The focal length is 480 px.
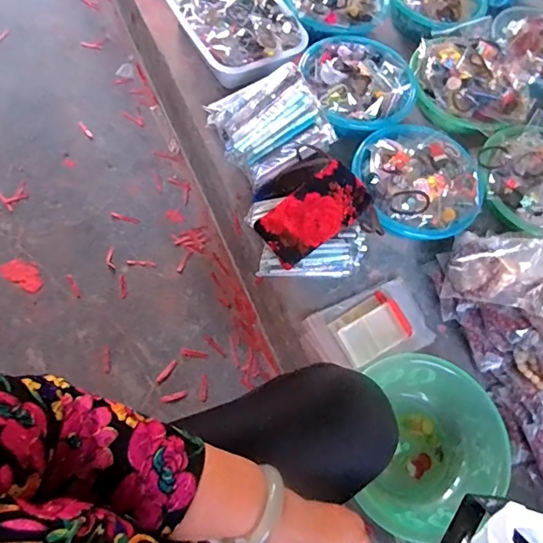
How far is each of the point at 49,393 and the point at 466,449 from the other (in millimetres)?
590

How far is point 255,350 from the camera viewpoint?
36.69 inches

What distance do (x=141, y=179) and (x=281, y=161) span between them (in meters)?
0.39

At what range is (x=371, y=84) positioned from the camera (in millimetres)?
883

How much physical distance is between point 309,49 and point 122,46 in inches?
21.01

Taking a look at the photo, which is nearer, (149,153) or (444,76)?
(444,76)

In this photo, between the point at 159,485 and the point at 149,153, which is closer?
the point at 159,485

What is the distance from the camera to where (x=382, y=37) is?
107.8 centimetres

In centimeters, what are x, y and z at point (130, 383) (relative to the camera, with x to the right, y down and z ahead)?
(-25.7, 20.5, 87.3)

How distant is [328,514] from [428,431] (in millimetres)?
365

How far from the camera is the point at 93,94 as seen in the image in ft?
3.76

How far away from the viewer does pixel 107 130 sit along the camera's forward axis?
1105 millimetres

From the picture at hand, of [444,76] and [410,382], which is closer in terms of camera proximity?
[410,382]

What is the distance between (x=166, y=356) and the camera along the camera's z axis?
907 millimetres

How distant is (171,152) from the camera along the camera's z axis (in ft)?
3.60

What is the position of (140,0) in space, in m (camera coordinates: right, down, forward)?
(-0.280, -0.580, 1.027)

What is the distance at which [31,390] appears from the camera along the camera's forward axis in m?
0.34

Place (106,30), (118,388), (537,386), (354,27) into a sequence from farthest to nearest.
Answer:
(106,30) → (354,27) → (118,388) → (537,386)

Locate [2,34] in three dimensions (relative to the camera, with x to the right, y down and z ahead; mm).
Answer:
(-654, -576, 1164)

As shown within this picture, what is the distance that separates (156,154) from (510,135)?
73.7 centimetres

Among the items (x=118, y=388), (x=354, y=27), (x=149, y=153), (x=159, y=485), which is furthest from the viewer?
(x=149, y=153)

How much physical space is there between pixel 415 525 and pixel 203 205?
720 mm

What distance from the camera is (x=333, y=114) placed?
2.824 ft
